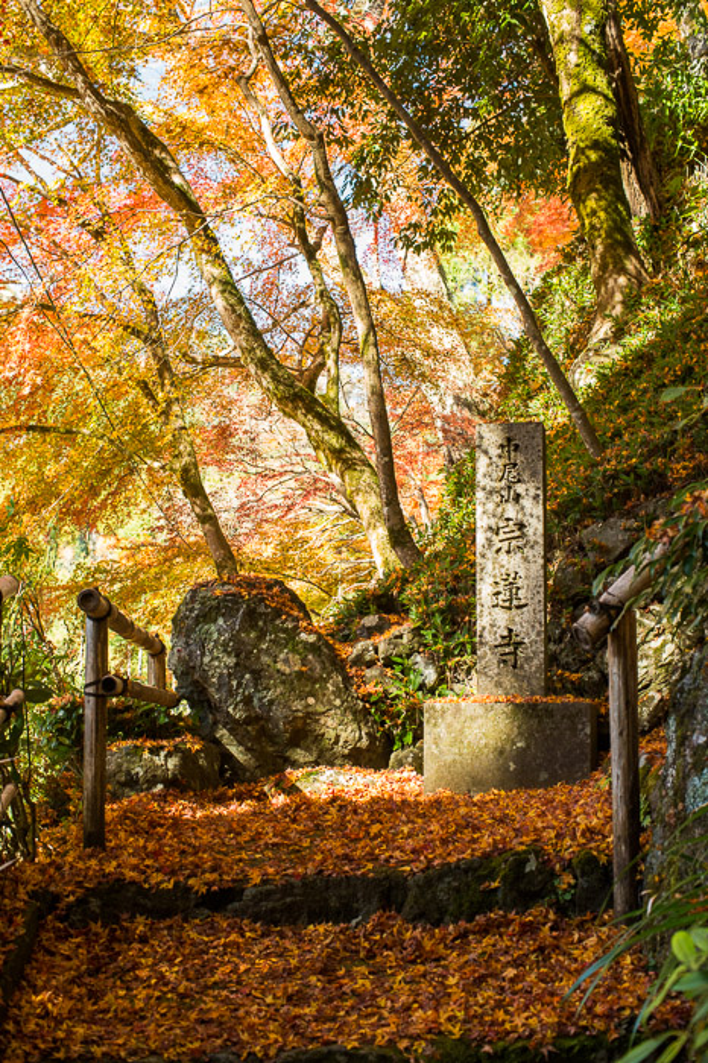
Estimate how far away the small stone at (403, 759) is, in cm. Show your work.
Opposite edges: (388, 761), (423, 761)
Actual size ~ 28.1 cm
Apparent size = 423 - 388 = 35 px
Focal length ~ 830 px
Depth = focal length * actual size / apparent size = 830 * 28.1 / 35 = 666.4 cm
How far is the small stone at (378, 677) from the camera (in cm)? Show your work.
Opposite edges: (363, 679), (391, 679)
Actual size ~ 24.4 cm
Apparent size = 391 - 363 = 28 px
Depth = focal length * actual size / apparent size = 830 * 24.4 / 28 = 723.3 cm
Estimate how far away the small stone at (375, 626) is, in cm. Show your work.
Opposite edges: (356, 631), (389, 619)
Actual size ~ 33.9 cm
Apparent size = sqrt((389 - 356)**2 + (631 - 619)**2) = 35 px
Depth = focal length * actual size / apparent size = 830 * 33.9 / 35 = 803.9 cm
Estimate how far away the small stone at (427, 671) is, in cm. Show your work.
Opposite edges: (418, 652), (432, 689)
Actual size ~ 33.3 cm
Apparent size = sqrt((432 - 418)**2 + (689 - 652)**2) = 40 px
Depth = focal length * actual size / apparent size = 830 * 33.3 / 40 = 691.0 cm
